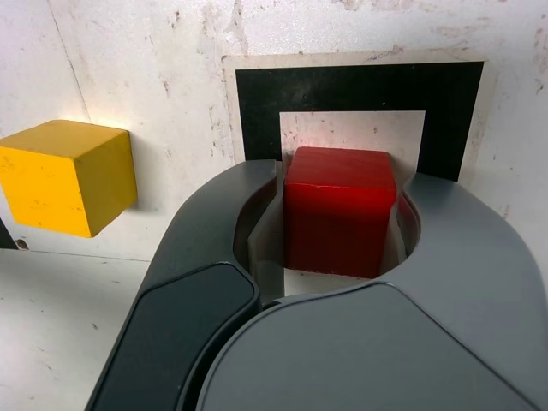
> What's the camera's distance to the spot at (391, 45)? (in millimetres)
124 millimetres
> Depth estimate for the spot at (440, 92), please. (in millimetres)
128 millimetres
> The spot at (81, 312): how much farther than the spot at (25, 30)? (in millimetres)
101 millimetres
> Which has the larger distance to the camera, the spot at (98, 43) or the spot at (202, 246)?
the spot at (98, 43)
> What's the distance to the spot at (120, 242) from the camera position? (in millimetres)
204 millimetres
